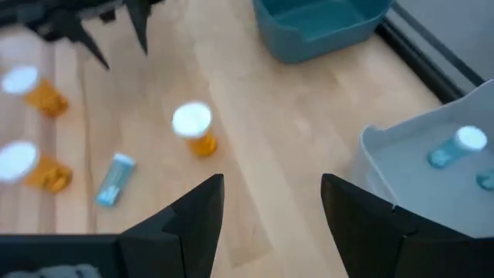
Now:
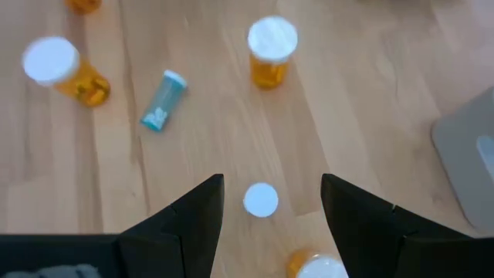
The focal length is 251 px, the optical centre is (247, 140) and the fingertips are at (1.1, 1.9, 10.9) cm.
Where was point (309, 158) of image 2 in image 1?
[242, 212]
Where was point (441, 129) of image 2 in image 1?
[350, 168]
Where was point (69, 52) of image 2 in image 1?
[29, 153]
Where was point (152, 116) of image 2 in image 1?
[105, 193]
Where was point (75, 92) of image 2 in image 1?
[41, 182]
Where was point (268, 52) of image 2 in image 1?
[189, 130]
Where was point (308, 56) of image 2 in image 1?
[236, 125]
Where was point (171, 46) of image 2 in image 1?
[124, 134]
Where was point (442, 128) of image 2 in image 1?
[350, 167]
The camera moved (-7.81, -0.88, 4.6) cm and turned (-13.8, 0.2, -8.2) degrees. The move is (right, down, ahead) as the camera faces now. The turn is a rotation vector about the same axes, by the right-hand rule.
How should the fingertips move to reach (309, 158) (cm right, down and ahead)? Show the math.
Match in image 1: (242, 212)
Lens distortion: small
Without the rotation = (242, 212) rotated by (13.8, -0.2, 8.2) degrees = (236, 148)
Disparity in x = 236 − 309 = -73 px
Pixels from centre = 236 − 247 = -11 px
Depth = (focal length × move right − pixels from centre × move ahead) / disparity = (251 × (-7.81) − (-11) × 4.6) / (-73) = (-1960.31 − (-50.6)) / (-73) = -1909.71 / (-73) = 26.2 cm
Right of the camera = (x − centre x) × depth / focal length = (309 − 247) × 26.2 / 251 = 6.5 cm
Down from the camera = (y − centre y) × depth / focal length = (158 − 140) × 26.2 / 251 = 1.9 cm
From the fingertips = (right, down, depth) − fingertips = (6.5, 1.9, 26.2) − (1.1, 1.9, 10.9) = (5.4, 0.0, 15.3) cm
Between the fingers? no
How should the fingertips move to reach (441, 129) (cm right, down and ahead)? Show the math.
Match in image 1: (350, 168)
Lens distortion: small
Without the rotation = (350, 168) rotated by (13.8, -0.2, 8.2) degrees = (348, 122)
Disparity in x = 348 − 441 = -93 px
Pixels from centre = 348 − 247 = 101 px
Depth = (focal length × move right − pixels from centre × move ahead) / disparity = (251 × (-7.81) − 101 × 4.6) / (-93) = (-1960.31 − 464.6) / (-93) = -2424.91 / (-93) = 26.1 cm
Right of the camera ≈ 20.5 cm
Down from the camera ≈ -1.1 cm
From the fingertips = (right, down, depth) − fingertips = (20.5, -1.1, 26.1) − (1.1, 1.9, 10.9) = (19.4, -3.0, 15.2) cm
Between the fingers? no
